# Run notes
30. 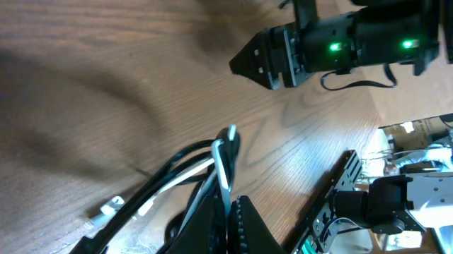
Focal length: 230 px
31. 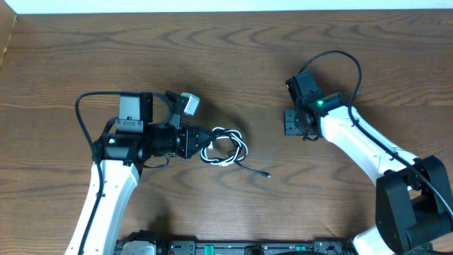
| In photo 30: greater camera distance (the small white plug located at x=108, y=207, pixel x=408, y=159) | pixel x=408, y=159 |
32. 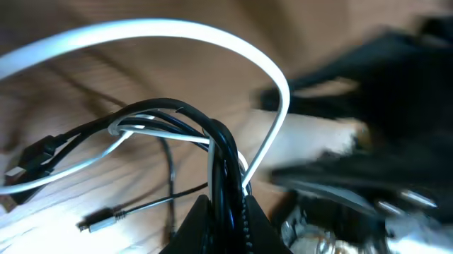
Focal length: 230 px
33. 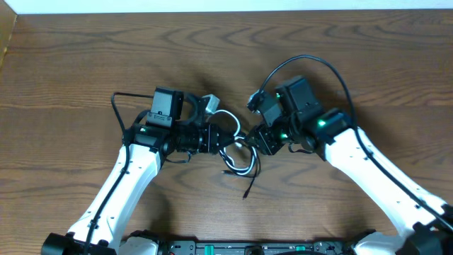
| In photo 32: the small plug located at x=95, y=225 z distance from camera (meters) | 0.20 |
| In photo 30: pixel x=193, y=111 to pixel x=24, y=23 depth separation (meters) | 0.11 |
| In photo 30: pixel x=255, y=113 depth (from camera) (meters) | 0.41 |
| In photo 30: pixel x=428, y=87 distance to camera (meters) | 0.74 |
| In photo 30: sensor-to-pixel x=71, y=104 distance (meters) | 0.23 |
